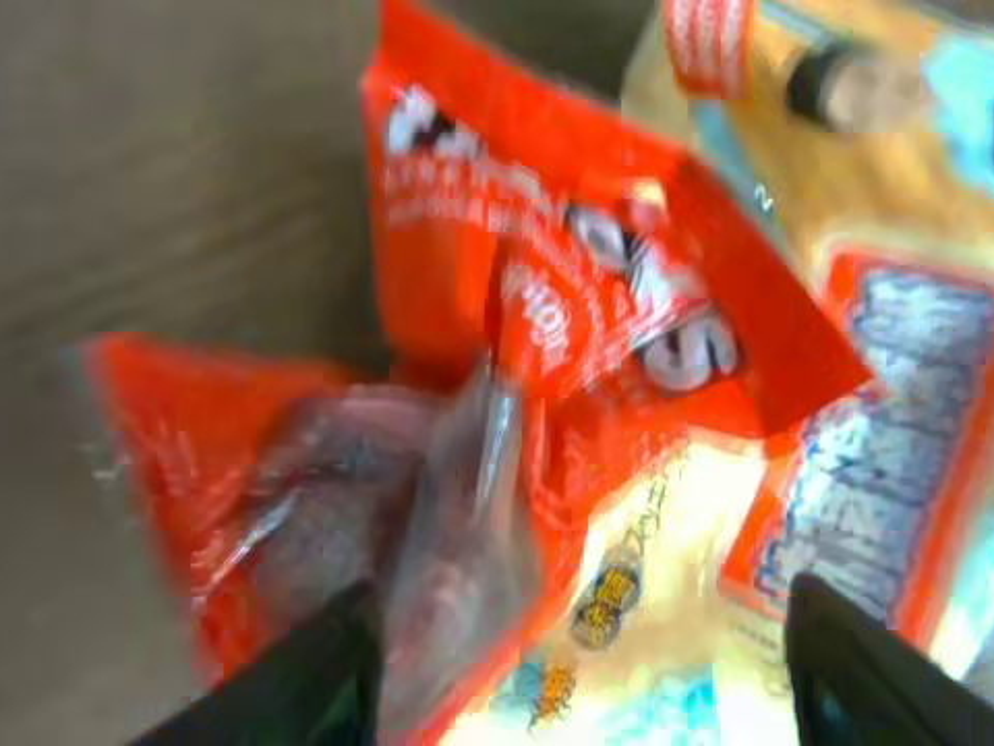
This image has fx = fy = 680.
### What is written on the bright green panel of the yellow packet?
The panel isn't green; it's whitish-grey with a red border.

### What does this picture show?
A crumpled red and clear plastic packet lies beside and over a yellow packet with printed text on a dark brownish surface, with dark gripper tips at the bottom edge.

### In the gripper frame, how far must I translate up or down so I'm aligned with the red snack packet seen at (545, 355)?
Up: 1.9 cm.

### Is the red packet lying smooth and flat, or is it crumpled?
It is crumpled.

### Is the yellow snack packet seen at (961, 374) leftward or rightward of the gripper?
Right.

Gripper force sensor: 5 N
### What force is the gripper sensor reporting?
5 N

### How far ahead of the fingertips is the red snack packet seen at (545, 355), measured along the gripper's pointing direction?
4.6 cm.

